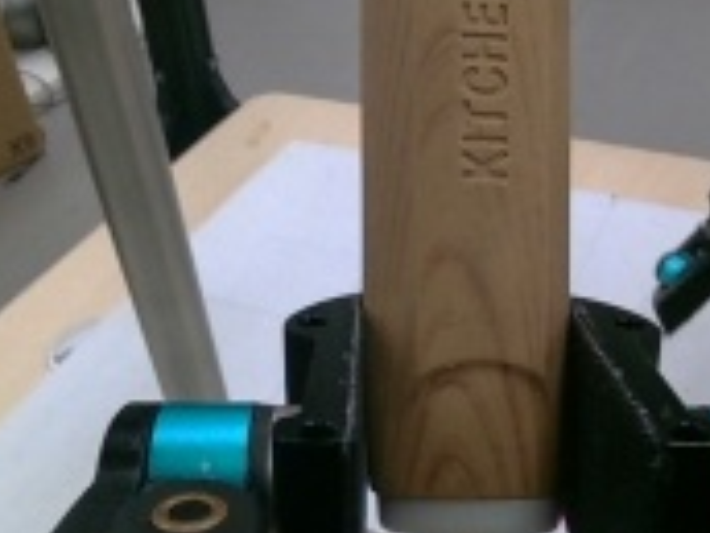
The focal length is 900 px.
Tell me the distance from the viewpoint to the spot at [344, 64]. (in feet)
=> Estimated at 7.5 ft.
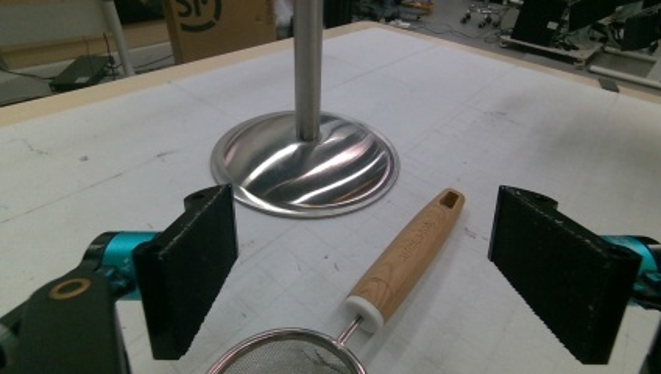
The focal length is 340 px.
Tell me the distance from the viewpoint to the handle at [409, 253]. (in feet)
=> Estimated at 0.6 ft.
